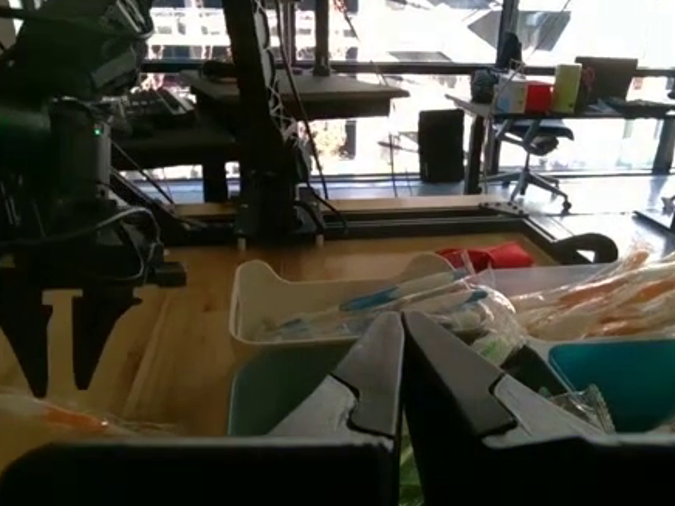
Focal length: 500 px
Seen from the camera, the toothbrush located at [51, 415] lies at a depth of 39.2 cm.
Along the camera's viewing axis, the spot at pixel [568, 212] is 325.1 cm out.
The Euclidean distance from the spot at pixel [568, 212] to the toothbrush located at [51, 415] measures 338.1 cm.
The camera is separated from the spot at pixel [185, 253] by 67.6 cm.
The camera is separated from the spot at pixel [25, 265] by 34.2 cm.
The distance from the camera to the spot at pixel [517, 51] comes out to 320.1 cm.
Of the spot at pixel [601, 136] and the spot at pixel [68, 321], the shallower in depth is the spot at pixel [68, 321].
